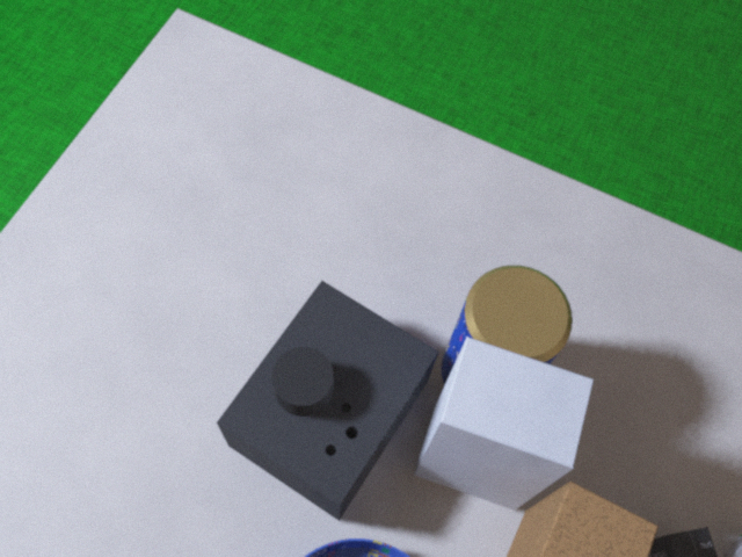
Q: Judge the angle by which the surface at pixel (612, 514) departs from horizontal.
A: 0°
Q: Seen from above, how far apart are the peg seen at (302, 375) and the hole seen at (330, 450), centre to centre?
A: 44 millimetres
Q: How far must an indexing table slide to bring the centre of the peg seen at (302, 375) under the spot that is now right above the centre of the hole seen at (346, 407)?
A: 30 millimetres
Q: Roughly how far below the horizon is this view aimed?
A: 65°
